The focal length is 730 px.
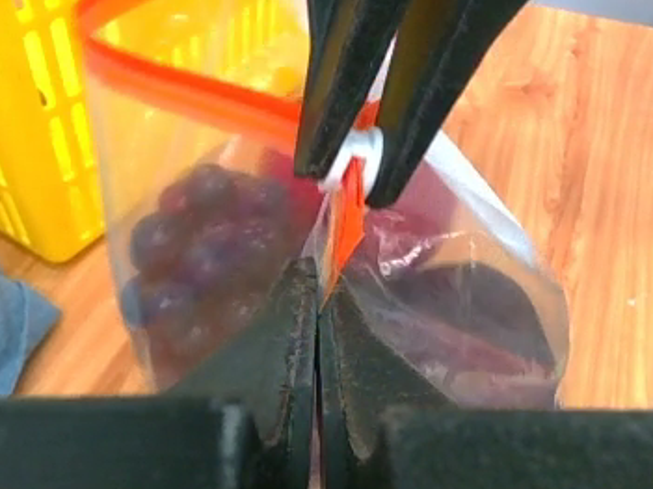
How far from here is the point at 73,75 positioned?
34.3 cm

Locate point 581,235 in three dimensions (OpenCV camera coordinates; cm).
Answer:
(16.2, -0.6, 46.5)

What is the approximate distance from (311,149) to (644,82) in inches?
21.63

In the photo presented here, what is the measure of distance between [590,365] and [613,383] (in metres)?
0.014

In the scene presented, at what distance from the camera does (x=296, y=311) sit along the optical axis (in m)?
0.114

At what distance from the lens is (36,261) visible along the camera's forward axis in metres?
0.427

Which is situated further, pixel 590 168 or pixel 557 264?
pixel 590 168

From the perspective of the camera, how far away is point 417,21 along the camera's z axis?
12.8 centimetres

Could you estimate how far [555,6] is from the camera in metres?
0.755

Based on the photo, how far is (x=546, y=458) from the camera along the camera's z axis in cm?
3.4

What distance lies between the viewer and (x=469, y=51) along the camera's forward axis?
12.4 centimetres

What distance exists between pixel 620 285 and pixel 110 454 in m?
0.442

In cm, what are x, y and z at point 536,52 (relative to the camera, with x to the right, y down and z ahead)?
(18.4, -16.8, 62.9)

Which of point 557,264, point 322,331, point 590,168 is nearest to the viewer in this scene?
point 322,331

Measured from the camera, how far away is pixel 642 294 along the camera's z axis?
431 millimetres

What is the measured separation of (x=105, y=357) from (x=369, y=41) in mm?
303

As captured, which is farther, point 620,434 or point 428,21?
point 428,21

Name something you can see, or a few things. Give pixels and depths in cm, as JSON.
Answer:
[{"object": "white slider", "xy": [352, 144], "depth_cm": 13.9}]
